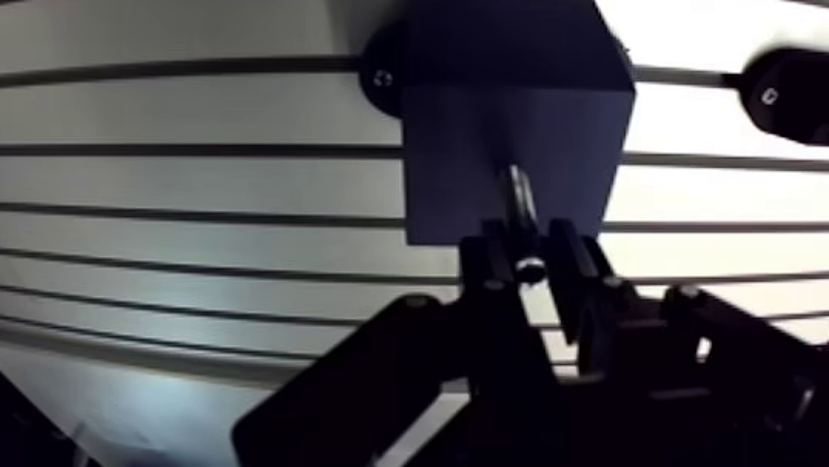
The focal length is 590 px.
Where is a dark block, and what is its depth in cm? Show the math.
Pixel: (512, 57)
Edge pixels: (397, 119), (633, 102)
Span in pixels = sqrt((633 - 397)**2 + (119 - 102)**2) = 237 px
True span ~ 7.6 cm
Depth = focal length * true span / span in pixels = 590 * 7.6 / 237 = 18.9 cm
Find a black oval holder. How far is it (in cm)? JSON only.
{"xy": [825, 97], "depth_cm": 21.9}
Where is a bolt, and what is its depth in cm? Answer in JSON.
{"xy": [521, 216], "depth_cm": 18.1}
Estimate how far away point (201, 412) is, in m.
0.49
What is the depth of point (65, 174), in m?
0.31
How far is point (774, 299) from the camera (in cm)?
36.4
